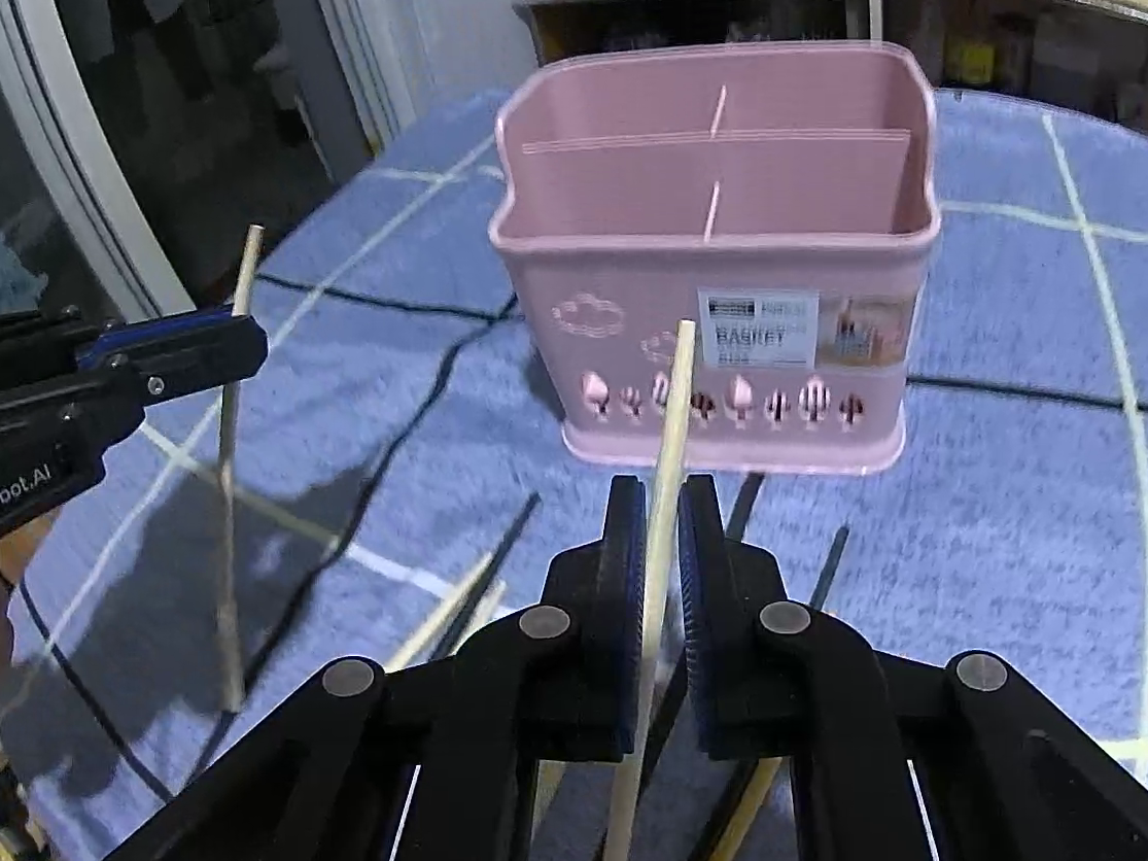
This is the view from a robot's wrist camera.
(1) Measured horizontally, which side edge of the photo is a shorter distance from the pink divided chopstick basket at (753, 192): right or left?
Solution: Right
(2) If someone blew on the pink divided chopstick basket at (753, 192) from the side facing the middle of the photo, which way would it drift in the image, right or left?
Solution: Right
